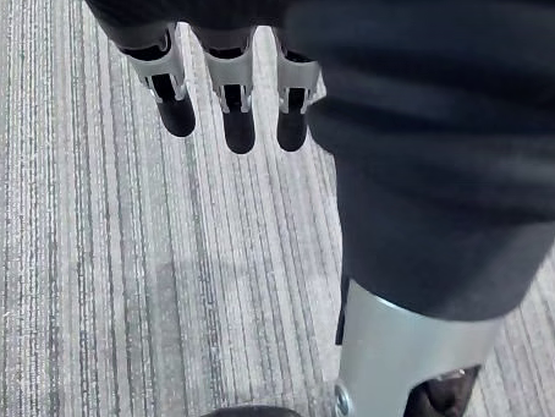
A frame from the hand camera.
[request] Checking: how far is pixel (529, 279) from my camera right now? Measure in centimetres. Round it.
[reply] Approx. 7 cm.
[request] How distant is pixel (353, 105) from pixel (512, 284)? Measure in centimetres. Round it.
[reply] Approx. 4 cm.
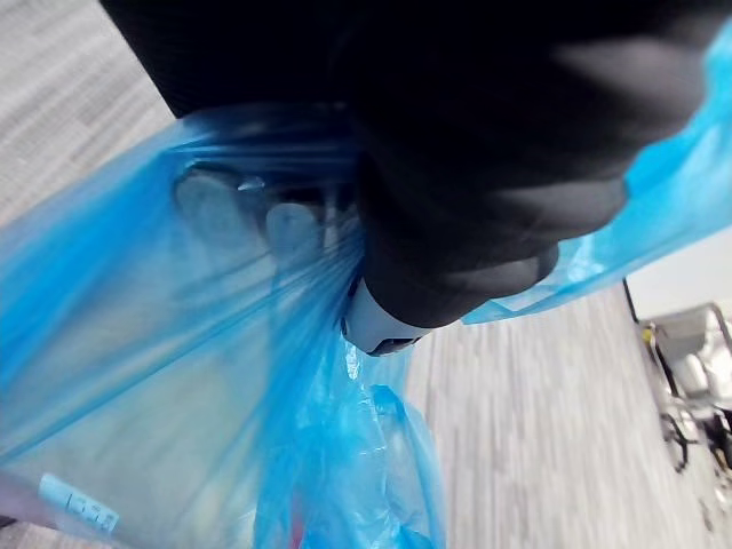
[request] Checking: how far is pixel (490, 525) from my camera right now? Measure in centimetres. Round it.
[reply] Approx. 95 cm.
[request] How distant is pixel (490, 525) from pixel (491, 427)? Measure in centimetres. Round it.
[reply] Approx. 26 cm.
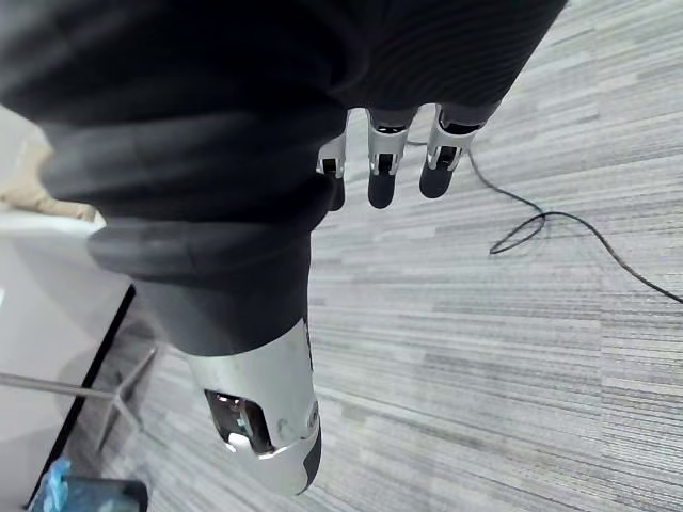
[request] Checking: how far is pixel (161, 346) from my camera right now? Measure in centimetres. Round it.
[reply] Approx. 137 cm.
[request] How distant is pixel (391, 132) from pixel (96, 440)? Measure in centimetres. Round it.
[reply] Approx. 179 cm.
